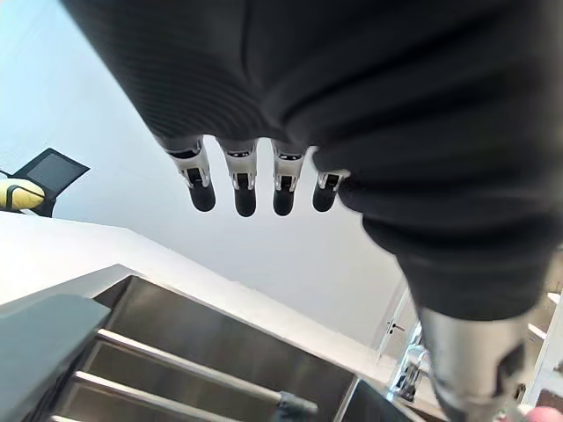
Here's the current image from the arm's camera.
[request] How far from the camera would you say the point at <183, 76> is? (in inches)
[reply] 2.7 in
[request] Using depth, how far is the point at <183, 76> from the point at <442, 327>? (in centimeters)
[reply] 11.0 cm
